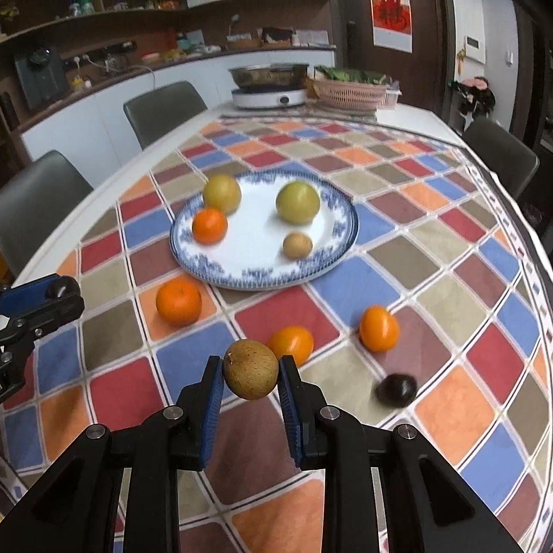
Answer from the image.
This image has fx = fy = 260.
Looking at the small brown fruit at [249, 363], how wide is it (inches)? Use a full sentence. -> In reality, the small brown fruit at [249, 363] is 0.9 inches wide.
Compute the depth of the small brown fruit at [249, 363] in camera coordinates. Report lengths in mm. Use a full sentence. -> The camera sees the small brown fruit at [249, 363] at a depth of 104 millimeters.
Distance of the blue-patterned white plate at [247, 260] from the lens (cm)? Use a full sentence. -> The estimated depth of the blue-patterned white plate at [247, 260] from the camera is 26.4 centimeters.
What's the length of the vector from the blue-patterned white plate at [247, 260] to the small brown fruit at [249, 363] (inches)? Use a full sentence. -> The vector from the blue-patterned white plate at [247, 260] to the small brown fruit at [249, 363] has a length of 6.7 inches.
